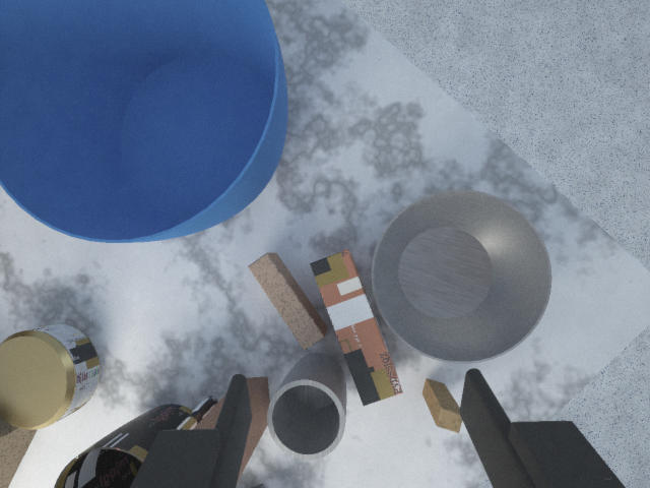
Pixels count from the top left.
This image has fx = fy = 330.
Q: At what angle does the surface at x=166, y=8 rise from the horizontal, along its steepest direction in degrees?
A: 75°
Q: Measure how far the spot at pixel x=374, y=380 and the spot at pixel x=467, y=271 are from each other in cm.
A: 12 cm
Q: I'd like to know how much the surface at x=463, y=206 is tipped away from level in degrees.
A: 59°
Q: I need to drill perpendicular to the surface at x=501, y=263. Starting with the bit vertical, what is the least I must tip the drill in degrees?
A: 51°
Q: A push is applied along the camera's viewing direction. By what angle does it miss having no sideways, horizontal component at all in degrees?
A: 6°
